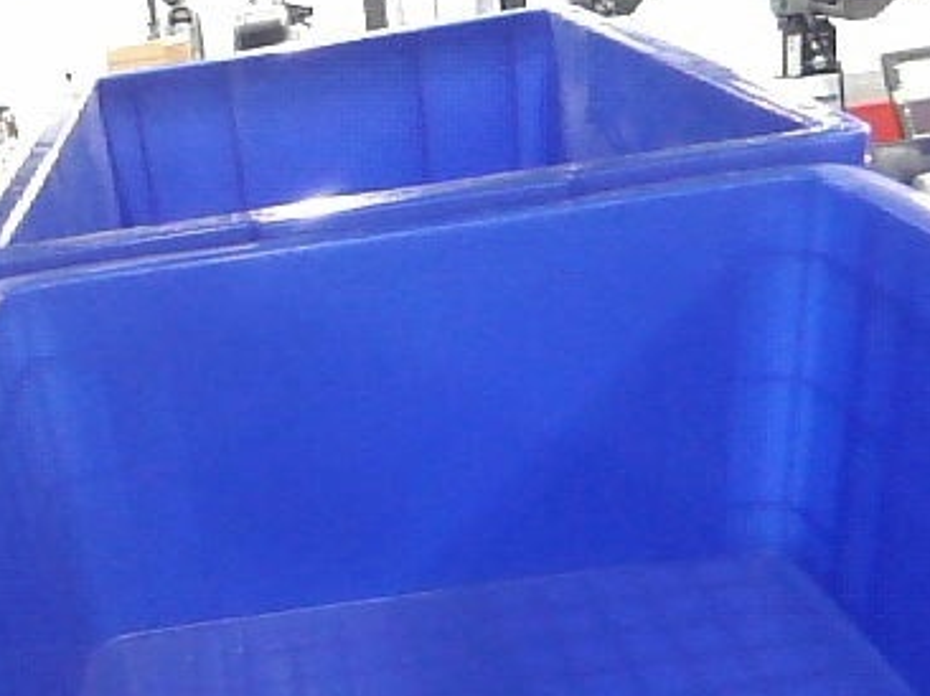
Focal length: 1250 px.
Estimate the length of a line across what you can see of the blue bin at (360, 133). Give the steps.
Actual span ≈ 36.0 cm
Edges: (10, 183), (739, 80)
Span in pixels = √((739 - 10)² + (183 - 80)²) = 736 px
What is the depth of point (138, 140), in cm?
91.5
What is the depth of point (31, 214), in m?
0.580
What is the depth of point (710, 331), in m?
0.488
